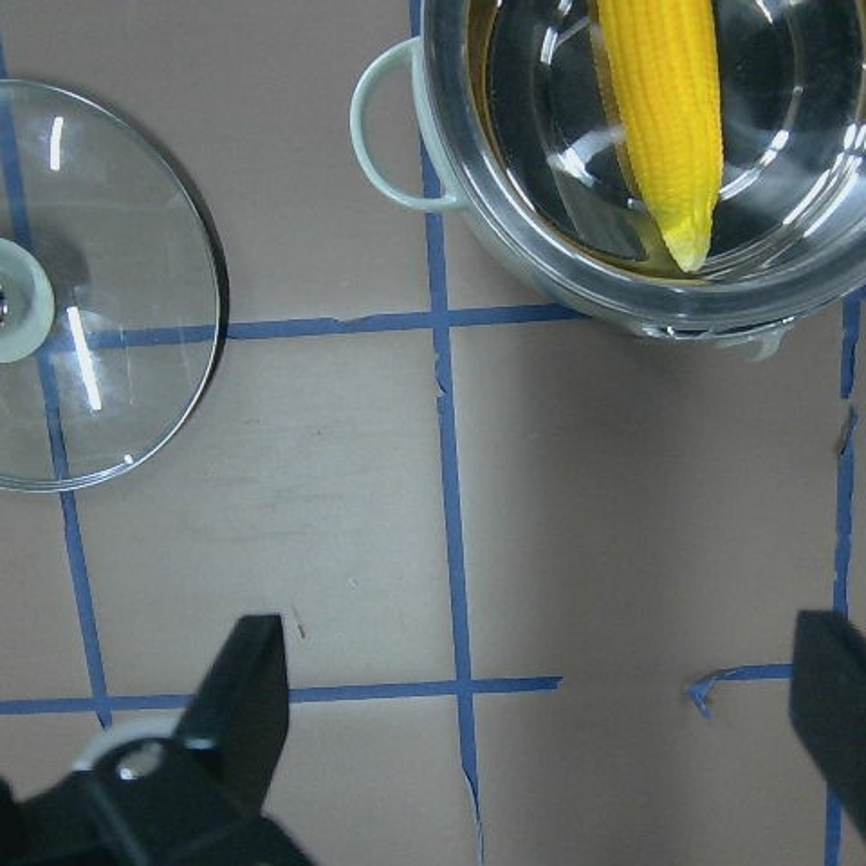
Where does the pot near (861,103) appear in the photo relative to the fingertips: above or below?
above
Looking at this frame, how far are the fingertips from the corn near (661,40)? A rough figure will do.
0.31 meters
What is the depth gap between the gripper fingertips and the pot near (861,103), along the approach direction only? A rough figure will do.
0.29 meters
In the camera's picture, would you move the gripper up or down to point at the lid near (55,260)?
up
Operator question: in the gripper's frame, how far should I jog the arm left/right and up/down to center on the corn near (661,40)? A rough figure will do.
0.07 meters right / 0.16 meters up
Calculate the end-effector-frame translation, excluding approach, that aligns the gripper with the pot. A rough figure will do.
0.17 meters right / 0.14 meters up
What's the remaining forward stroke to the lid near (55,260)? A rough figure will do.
0.35 meters
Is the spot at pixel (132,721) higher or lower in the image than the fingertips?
lower
